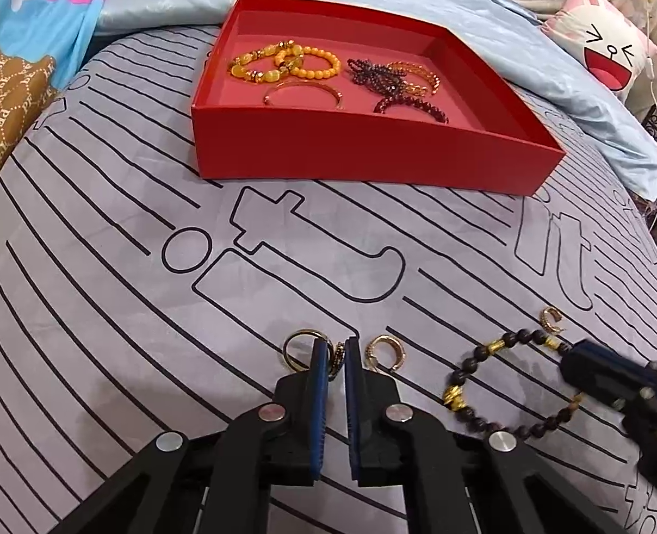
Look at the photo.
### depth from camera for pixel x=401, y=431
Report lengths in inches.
2.8

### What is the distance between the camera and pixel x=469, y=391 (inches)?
5.6

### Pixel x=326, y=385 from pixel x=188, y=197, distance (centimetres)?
12.7

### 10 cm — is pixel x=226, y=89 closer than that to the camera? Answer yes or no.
no

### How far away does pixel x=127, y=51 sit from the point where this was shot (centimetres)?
24.7

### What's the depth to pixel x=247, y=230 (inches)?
6.5

